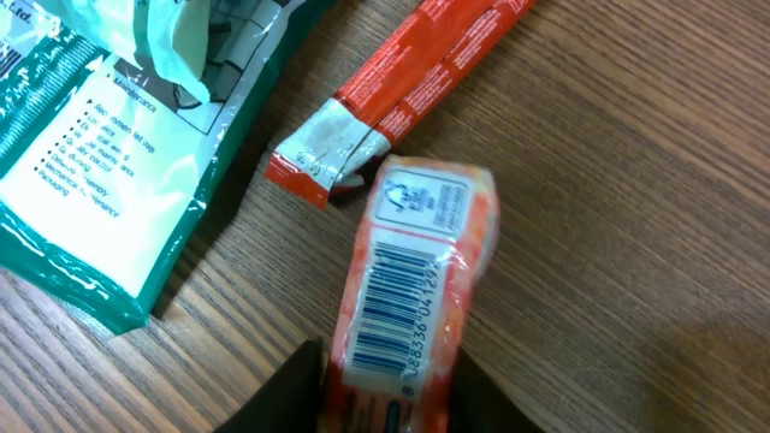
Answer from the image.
Q: Which is closer to the gripper's jaws: the orange packet at pixel (426, 236), or the pale green packet at pixel (118, 149)?
A: the orange packet
